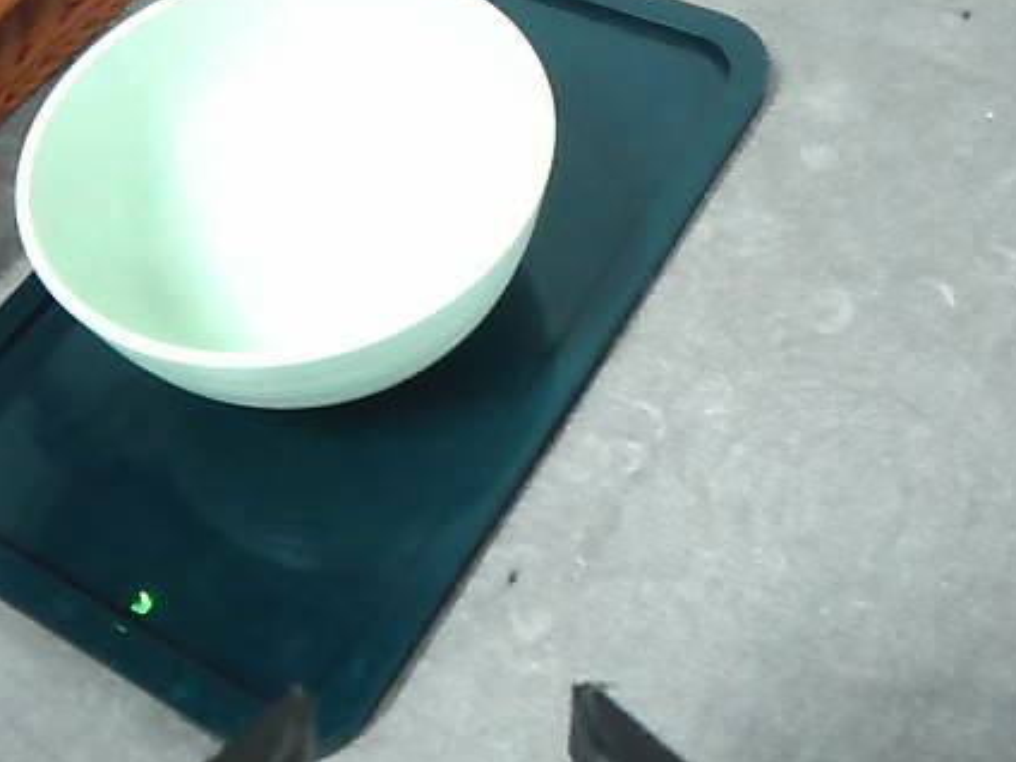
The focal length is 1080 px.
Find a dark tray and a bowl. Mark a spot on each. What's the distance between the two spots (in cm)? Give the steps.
Dark tray: pixel (228, 552), depth ≈ 28.2 cm
Bowl: pixel (281, 180), depth ≈ 31.9 cm
Difference in the image plane ≈ 10.7 cm
Depth difference = 31.9 - 28.2 = 3.7 cm
Straight-line distance = √(difference in the image plane² + depth difference²) = √(10.7² + 3.7²) = 11.3 cm
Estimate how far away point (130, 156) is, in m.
0.293
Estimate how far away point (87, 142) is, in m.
0.281
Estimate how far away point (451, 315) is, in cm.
24.8
